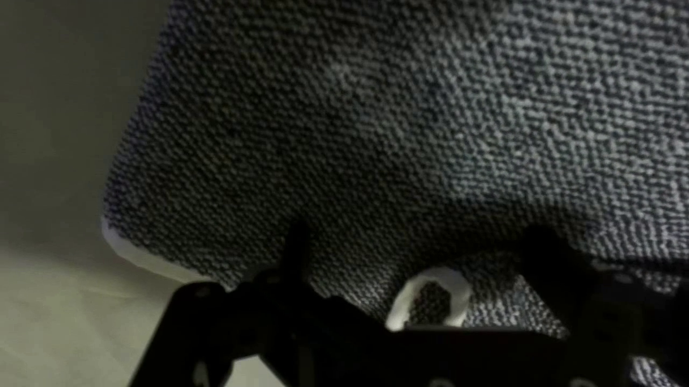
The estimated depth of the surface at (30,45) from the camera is 0.146 m.
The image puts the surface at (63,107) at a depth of 0.158 m.
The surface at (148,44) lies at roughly 0.142 m from the camera.
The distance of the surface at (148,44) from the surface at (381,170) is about 0.095 m.
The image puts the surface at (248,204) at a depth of 0.150 m.
